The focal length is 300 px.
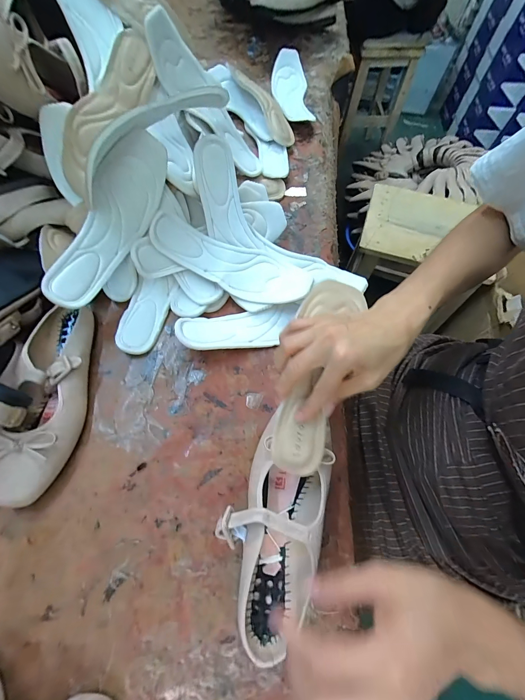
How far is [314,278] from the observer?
0.429 metres

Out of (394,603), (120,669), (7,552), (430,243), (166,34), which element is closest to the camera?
(394,603)

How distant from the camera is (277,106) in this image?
57.4 cm

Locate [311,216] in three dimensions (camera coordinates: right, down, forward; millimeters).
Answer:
(83, -228, 512)

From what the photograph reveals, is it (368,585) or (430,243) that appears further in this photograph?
(430,243)

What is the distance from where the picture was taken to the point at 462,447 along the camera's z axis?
322mm

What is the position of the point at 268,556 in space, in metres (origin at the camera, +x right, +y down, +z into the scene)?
(0.006, 0.214, 0.313)

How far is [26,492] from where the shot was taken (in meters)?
0.315

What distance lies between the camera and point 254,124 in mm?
572

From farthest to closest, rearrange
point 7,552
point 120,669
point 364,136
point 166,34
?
point 364,136, point 166,34, point 7,552, point 120,669

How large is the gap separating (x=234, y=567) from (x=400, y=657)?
0.594ft

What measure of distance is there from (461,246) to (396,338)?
0.144 m

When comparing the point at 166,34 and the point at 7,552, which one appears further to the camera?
the point at 166,34

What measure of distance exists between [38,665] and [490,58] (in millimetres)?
2256

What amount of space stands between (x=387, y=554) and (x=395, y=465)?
0.107 metres

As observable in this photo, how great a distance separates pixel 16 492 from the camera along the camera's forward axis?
31.2 centimetres

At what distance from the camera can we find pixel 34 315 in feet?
1.328

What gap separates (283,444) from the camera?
304 mm

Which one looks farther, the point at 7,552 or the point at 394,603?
the point at 7,552

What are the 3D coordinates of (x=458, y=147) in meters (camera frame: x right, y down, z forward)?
(0.721, -0.744, 1.106)

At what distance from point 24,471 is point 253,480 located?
0.793 ft

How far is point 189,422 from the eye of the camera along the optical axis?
1.216 feet

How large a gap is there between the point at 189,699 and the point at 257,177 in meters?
0.665
